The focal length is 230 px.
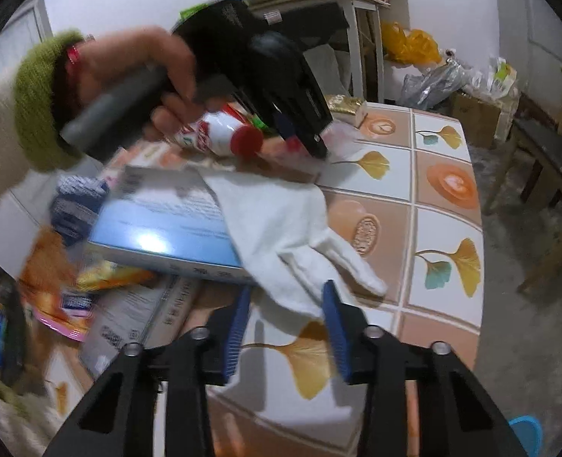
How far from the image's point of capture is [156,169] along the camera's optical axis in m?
0.16

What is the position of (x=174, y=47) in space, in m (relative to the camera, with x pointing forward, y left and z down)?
(0.098, 0.064, -0.109)

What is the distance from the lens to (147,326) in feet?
0.42

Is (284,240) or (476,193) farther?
(476,193)

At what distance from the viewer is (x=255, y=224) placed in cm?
13.4

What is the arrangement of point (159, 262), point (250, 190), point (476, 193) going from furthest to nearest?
point (476, 193) > point (250, 190) > point (159, 262)

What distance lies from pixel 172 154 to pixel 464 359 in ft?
1.51

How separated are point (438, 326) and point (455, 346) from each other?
21 millimetres

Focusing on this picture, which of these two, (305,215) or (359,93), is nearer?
(305,215)

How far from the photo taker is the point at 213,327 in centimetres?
8.3

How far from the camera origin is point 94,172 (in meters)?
1.46

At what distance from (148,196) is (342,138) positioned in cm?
20.8

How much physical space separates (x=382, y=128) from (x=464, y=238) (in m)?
0.19

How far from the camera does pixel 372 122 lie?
0.29 meters

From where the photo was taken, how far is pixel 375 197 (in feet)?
0.65

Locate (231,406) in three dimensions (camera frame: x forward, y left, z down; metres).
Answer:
(0.113, 0.031, 0.111)

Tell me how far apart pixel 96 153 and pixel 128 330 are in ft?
0.40

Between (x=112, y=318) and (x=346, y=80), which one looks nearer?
(x=112, y=318)

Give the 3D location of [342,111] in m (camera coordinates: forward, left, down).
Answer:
(0.273, -0.080, -0.155)

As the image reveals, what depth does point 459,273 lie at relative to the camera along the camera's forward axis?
0.14 metres

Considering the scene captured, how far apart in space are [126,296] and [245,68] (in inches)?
7.33

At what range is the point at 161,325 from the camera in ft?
0.45

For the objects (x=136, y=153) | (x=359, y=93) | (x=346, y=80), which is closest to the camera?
(x=136, y=153)
